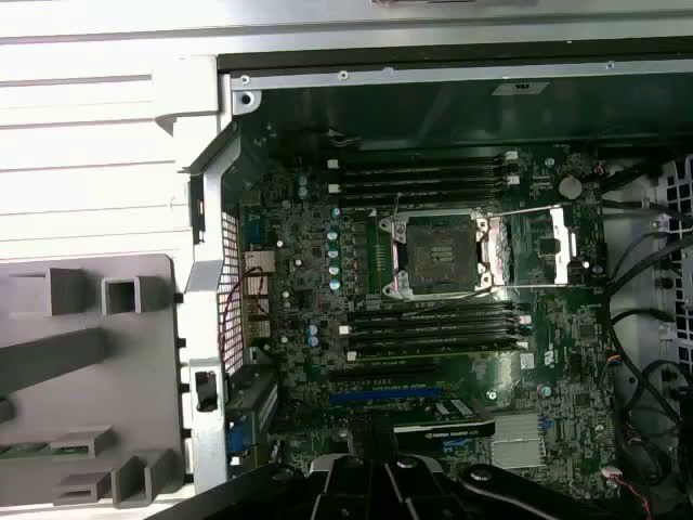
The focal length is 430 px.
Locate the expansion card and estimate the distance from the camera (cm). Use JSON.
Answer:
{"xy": [444, 417], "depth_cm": 29.8}

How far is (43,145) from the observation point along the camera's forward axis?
1.251ft

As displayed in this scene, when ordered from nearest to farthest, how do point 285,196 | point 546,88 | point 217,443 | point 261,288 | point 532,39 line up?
point 217,443 < point 546,88 < point 261,288 < point 285,196 < point 532,39

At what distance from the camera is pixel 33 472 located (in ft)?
1.20

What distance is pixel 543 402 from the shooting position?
363mm

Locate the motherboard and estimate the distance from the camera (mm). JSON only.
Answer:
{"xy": [314, 271], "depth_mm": 361}

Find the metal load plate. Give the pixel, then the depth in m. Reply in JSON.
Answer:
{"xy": [537, 252], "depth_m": 0.366}

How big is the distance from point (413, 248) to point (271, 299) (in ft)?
0.41

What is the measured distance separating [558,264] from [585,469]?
0.611 feet

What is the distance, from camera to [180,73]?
0.700 ft

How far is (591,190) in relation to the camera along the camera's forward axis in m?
0.37

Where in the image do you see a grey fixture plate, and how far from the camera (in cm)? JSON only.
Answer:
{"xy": [97, 367], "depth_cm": 37.1}

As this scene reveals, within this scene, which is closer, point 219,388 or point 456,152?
point 219,388

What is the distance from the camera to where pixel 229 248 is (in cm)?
29.9

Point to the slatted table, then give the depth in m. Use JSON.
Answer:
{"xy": [97, 141], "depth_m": 0.382}

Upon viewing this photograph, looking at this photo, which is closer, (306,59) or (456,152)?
(306,59)

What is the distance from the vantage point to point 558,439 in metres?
0.36

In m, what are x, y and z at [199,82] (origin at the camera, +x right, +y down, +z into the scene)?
(-0.072, -0.091, 0.213)

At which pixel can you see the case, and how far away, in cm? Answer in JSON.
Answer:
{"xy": [433, 107], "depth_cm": 27.0}

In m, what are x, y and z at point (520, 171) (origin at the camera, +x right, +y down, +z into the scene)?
(0.151, -0.080, 0.368)

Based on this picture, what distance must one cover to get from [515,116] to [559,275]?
0.12 m

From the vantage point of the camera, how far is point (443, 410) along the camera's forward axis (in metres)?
0.31

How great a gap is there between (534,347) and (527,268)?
0.07 meters
